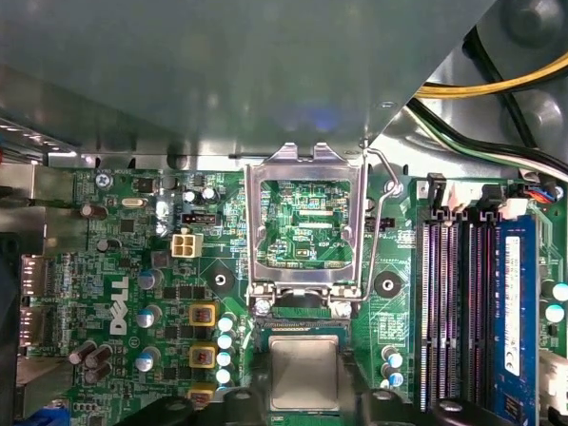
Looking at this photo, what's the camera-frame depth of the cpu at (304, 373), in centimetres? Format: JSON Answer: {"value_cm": 16.2}
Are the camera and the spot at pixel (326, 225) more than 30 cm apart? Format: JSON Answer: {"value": false}
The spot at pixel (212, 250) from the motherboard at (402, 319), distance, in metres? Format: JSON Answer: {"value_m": 0.092}
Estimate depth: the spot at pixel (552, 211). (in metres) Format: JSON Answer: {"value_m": 0.170}
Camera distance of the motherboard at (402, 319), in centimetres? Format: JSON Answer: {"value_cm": 16.9}
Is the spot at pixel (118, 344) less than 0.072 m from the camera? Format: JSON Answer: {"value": false}
